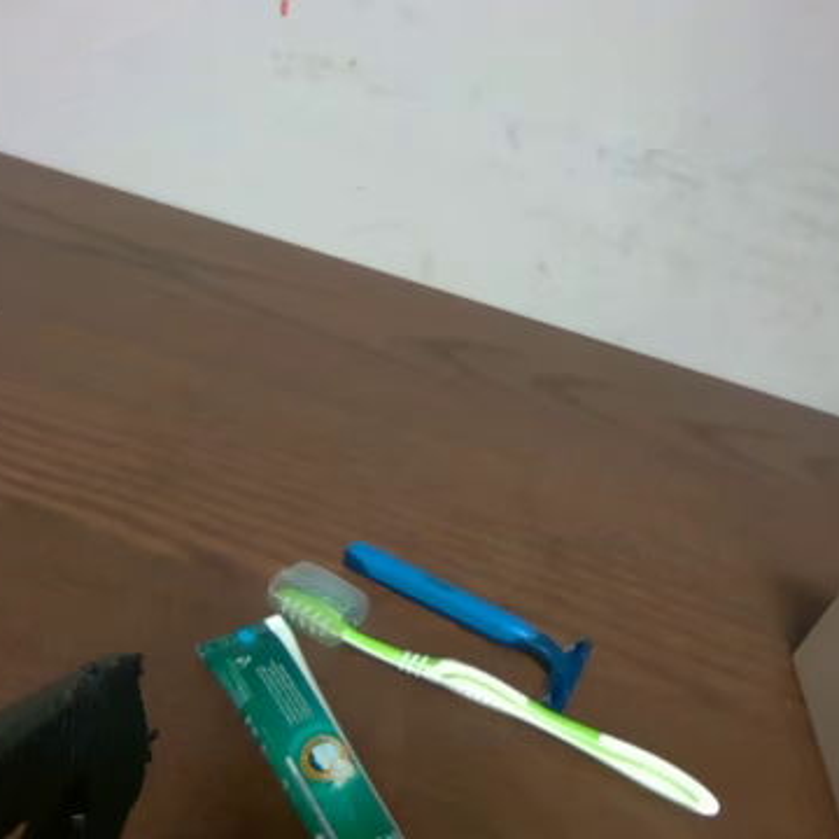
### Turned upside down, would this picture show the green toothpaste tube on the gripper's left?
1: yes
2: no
2

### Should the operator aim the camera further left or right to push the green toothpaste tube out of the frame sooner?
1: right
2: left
1

